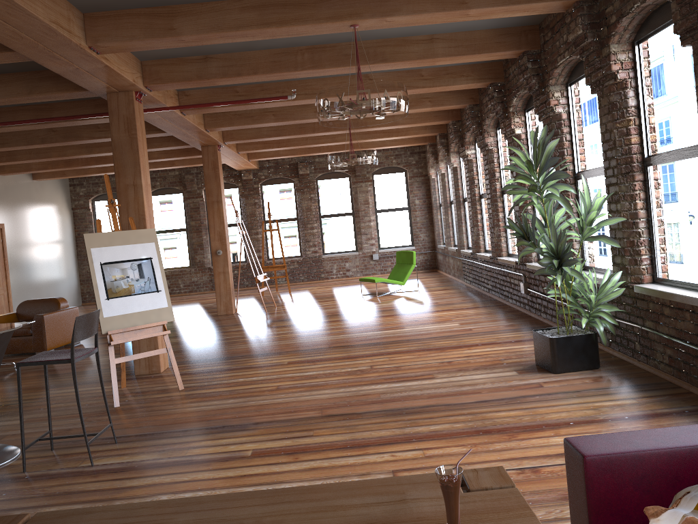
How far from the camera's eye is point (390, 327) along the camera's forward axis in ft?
26.5

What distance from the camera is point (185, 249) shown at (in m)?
15.9

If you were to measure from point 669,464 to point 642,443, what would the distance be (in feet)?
0.32

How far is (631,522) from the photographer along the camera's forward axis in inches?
76.9

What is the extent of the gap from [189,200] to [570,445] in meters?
14.6

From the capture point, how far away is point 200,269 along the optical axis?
15801mm

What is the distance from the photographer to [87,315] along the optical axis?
161 inches

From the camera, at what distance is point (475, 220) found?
1095 cm

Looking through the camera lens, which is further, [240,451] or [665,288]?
[665,288]

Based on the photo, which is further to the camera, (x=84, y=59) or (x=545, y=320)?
(x=545, y=320)

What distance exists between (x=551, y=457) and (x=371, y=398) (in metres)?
1.77

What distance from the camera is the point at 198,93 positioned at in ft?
26.2

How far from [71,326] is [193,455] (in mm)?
6017

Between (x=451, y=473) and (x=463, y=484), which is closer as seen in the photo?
(x=451, y=473)

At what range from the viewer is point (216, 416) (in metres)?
4.79

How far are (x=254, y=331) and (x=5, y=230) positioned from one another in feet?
22.9

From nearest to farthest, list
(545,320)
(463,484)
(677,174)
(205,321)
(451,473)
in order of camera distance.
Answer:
1. (451,473)
2. (463,484)
3. (677,174)
4. (545,320)
5. (205,321)

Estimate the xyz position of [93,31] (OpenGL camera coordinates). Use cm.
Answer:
(-214, 170, -507)

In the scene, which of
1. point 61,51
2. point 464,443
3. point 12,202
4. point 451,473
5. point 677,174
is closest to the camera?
point 451,473

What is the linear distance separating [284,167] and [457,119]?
19.7 feet

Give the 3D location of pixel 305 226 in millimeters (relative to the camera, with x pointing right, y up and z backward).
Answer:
(-1133, 188, -15802)

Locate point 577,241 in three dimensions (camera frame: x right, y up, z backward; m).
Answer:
(2.46, -0.08, -6.50)

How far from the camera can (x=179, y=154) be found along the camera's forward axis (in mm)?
12388
